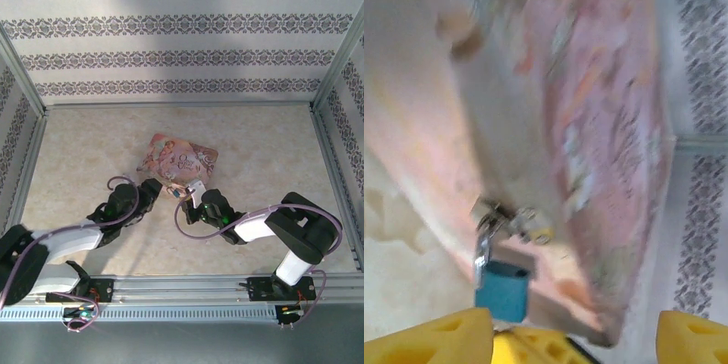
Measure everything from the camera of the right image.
The padlock located at (x=502, y=290) is located 7.4 cm from the end effector's fingertips.
